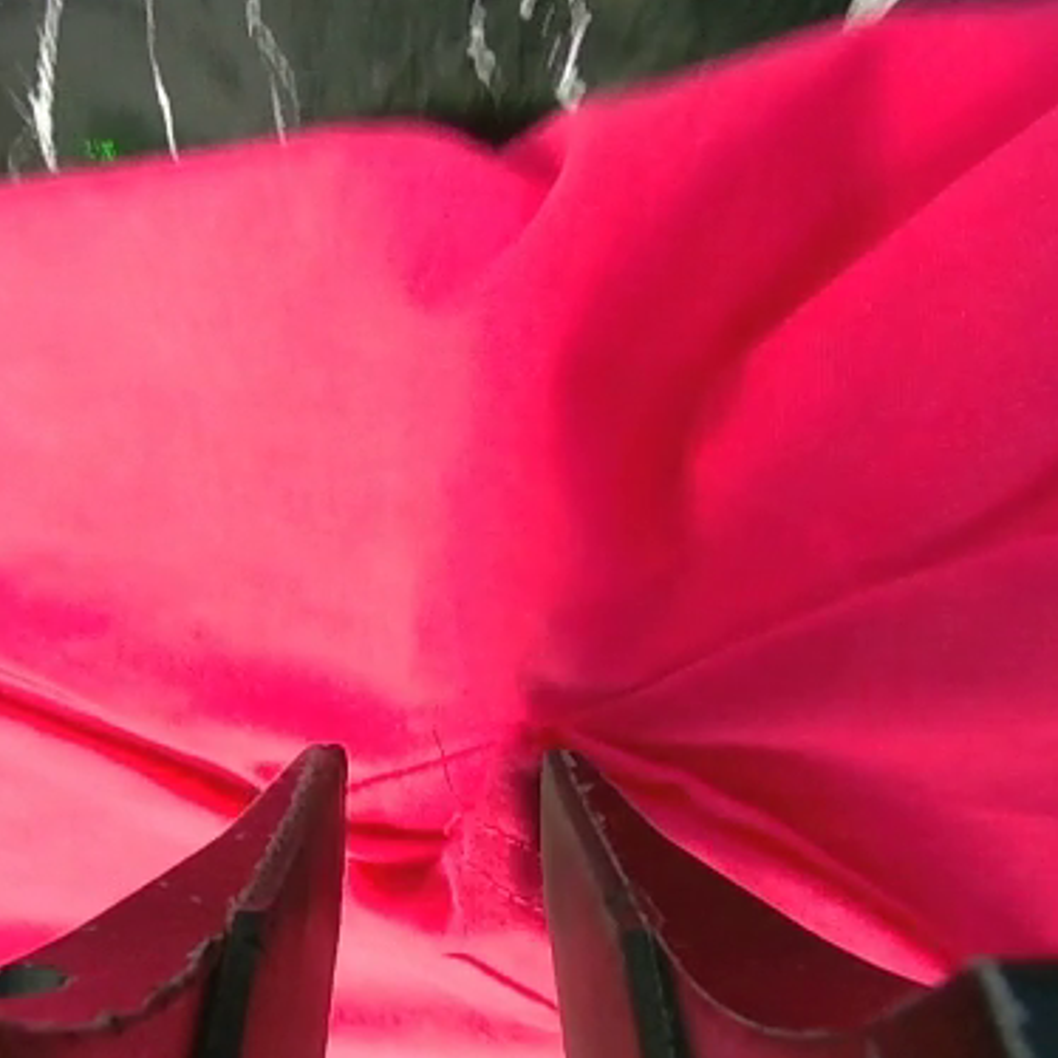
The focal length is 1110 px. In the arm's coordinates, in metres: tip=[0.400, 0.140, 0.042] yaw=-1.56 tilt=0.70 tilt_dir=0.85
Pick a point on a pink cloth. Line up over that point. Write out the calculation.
Pink cloth: pixel (827, 437)
Where the gripper would land: (499, 720)
Error right in the picture ≈ 0.042 m
Error up in the picture ≈ 0.047 m
Picture right, in the arm's axes = (cos(yaw), sin(yaw)) = (cos(-1.56), sin(-1.56)) = (0.011, -1.000)
Picture up, in the arm's axes = (-sin(yaw), cos(yaw)) = (1.000, 0.011)
Move = error right × picture right + error up × picture up = 0.042 × (0.011, -1.000) + 0.047 × (1.000, 0.011) = (0.047, -0.041) m
New position = tip + move = (0.400, 0.140) + (0.047, -0.041) = (0.447, 0.099) m
Length of the move = √(0.047² + (-0.041)²) = 0.062 m
Lined up to begin with (within 0.02 m)? 0.062 ≥ 0.02, so no
